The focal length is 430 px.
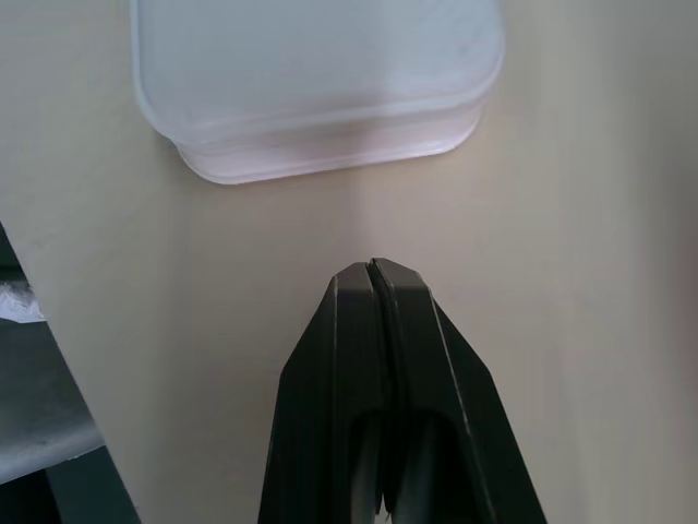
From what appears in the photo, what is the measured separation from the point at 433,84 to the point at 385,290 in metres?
0.05

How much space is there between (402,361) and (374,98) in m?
0.06

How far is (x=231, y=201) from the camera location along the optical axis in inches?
4.58

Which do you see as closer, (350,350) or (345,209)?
(350,350)

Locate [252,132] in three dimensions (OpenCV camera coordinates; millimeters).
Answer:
(-20, -28, 95)

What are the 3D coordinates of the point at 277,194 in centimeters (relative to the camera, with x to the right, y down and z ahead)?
(-1.8, -1.8, 11.6)

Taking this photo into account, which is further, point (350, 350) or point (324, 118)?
point (324, 118)

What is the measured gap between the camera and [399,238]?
4.41 inches

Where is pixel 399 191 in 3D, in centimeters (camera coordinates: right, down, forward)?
(1.5, -1.9, 11.6)

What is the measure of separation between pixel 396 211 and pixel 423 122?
0.02 m

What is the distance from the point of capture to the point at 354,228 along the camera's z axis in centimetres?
11.3

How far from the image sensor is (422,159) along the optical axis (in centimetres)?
11.8

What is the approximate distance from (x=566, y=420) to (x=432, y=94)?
0.08 meters

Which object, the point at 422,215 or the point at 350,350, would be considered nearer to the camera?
the point at 350,350

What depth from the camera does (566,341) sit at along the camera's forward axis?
0.10 m

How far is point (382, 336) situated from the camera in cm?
6.6

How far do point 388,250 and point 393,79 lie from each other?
0.04 metres

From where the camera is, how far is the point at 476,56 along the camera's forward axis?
0.10 m

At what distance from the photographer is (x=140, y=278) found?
0.11 metres

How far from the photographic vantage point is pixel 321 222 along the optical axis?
114 mm
